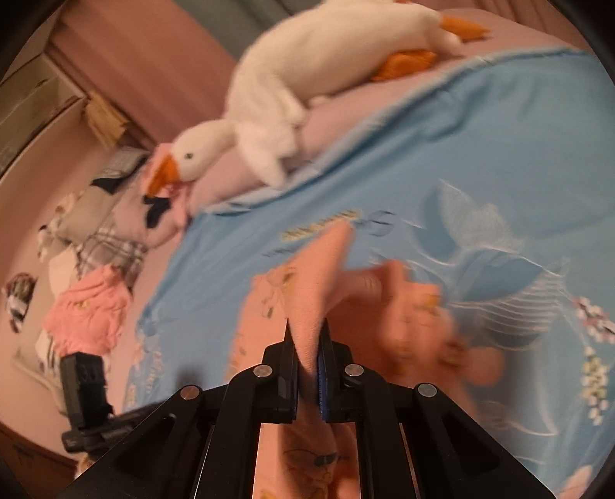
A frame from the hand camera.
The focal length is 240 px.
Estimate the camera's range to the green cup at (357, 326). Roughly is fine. no green cup in this image
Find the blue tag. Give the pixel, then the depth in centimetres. no blue tag in view
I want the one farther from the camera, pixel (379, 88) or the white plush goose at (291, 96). the white plush goose at (291, 96)
